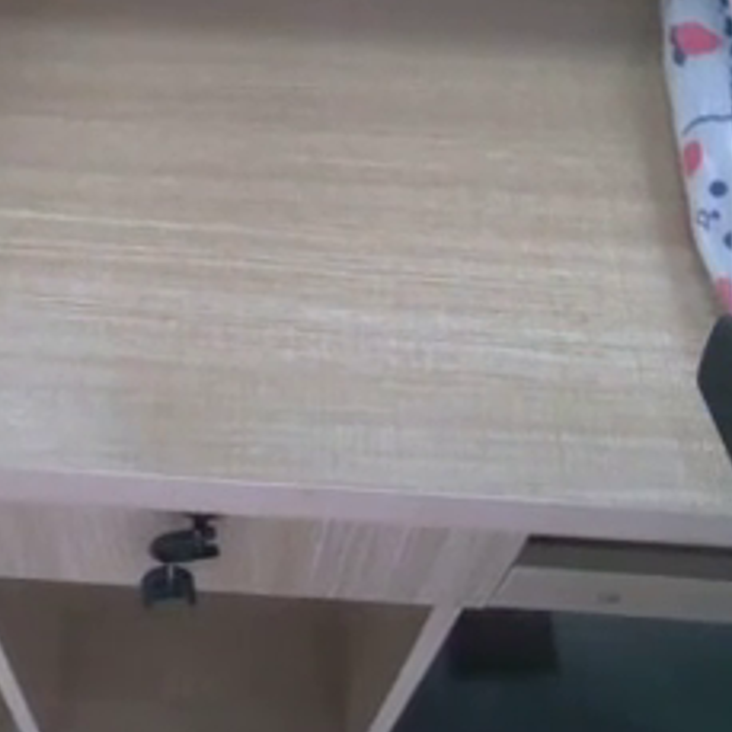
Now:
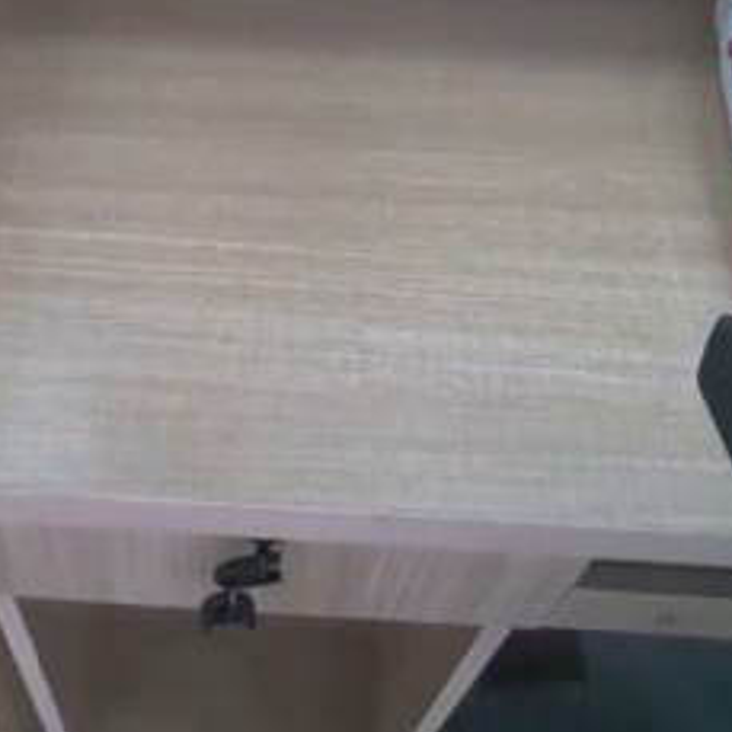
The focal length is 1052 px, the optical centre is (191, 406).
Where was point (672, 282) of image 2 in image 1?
[609, 263]
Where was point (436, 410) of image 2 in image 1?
[369, 386]
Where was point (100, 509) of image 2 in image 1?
[35, 481]
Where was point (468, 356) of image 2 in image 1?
[403, 334]
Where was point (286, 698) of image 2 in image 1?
[256, 686]
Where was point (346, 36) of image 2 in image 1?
[297, 22]
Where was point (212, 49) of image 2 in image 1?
[164, 34]
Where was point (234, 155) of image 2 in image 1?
[181, 137]
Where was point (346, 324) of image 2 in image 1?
[285, 302]
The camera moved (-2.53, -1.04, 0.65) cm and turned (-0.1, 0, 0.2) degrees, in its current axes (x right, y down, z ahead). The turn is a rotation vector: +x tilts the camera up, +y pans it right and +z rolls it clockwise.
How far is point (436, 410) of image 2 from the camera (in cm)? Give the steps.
In image 1: (369, 386)
Lens distortion: small
With the camera's turn undone = (369, 386) rotated by (0.1, 0, -0.2) degrees = (369, 384)
Disparity in x = 369 - 436 = -67 px
Pixels from centre = 369 - 191 = 178 px
Depth = (focal length × move right - pixels from centre × move ahead) / disparity = (1052 × (-2.53) - 178 × 0.65) / (-67) = (-2661.56 - 115.7) / (-67) = -2777.26 / (-67) = 41.5 cm
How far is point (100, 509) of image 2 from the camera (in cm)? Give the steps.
In image 1: (35, 481)
Lens distortion: small
With the camera's turn undone = (35, 481) rotated by (0.1, 0, -0.2) degrees = (35, 480)
Disparity in x = 35 - 100 = -65 px
Pixels from centre = 35 - 191 = -156 px
Depth = (focal length × move right - pixels from centre × move ahead) / disparity = (1052 × (-2.53) - (-156) × 0.65) / (-65) = (-2661.56 - (-101.4)) / (-65) = -2560.16 / (-65) = 39.4 cm
